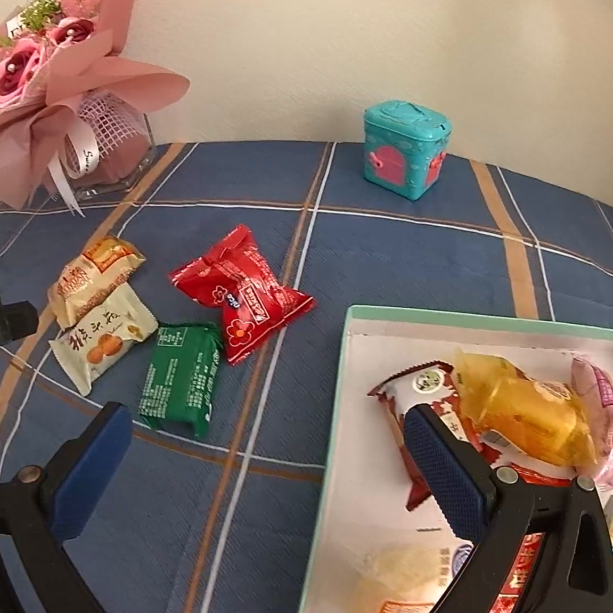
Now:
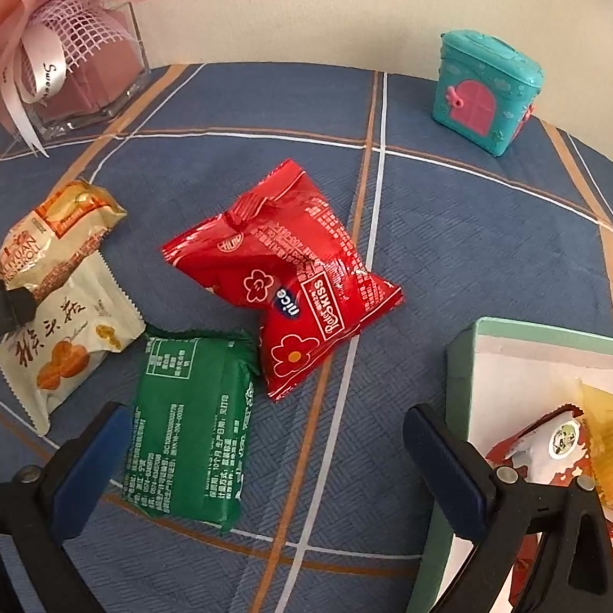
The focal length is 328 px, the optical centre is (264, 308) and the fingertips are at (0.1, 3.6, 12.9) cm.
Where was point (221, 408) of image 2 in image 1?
[198, 359]
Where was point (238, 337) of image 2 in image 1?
[210, 325]
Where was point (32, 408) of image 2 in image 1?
[79, 379]
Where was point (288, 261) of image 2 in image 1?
[233, 280]
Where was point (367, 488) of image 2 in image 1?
[290, 417]
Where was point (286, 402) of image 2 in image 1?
[239, 366]
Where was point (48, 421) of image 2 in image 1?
[90, 386]
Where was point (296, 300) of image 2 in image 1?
[238, 300]
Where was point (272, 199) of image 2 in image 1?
[230, 248]
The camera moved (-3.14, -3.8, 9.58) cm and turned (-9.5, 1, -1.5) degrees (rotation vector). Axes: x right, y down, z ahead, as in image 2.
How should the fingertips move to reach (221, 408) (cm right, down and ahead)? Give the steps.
Same point in image 1: (198, 359)
Lens distortion: small
Without the rotation = (198, 359) rotated by (9.5, -1, 1.5) degrees = (192, 303)
Disparity in y = 303 - 408 = -105 px
Pixels from centre = 303 - 308 = -5 px
Depth = (focal length * move down - pixels from centre * move ahead) / disparity = (328 * (-3.8) - (-5) * 9.58) / (-105) = (-1246.4 - (-47.9)) / (-105) = -1198.5 / (-105) = 11.4 cm
Right of the camera ~ -1.6 cm
Down from the camera ~ 3.6 cm
Offset = (right, down, depth) - fingertips = (-1.6, 3.6, 11.4) - (0.1, 3.6, 12.9) = (-1.7, 0.0, -1.5) cm
Is that point where the fingertips would close? yes
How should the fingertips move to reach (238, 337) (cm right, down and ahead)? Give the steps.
Same point in image 1: (210, 325)
Lens distortion: small
Without the rotation = (210, 325) rotated by (9.5, -1, 1.5) degrees = (204, 269)
Disparity in y = 269 - 337 = -68 px
Pixels from centre = 269 - 308 = -39 px
Depth = (focal length * move down - pixels from centre * move ahead) / disparity = (328 * (-3.8) - (-39) * 9.58) / (-68) = (-1246.4 - (-373.62)) / (-68) = -872.78 / (-68) = 12.8 cm
Right of the camera = (x - centre x) * depth / focal length = (238 - 264) * 12.8 / 328 = -1.0 cm
Down from the camera = (y - centre y) * depth / focal length = (337 - 308) * 12.8 / 328 = 1.1 cm
Offset = (right, down, depth) - fingertips = (-1.0, 1.1, 12.8) - (0.1, 3.6, 12.9) = (-1.1, -2.5, -0.1) cm
Is that point where the fingertips would close? no
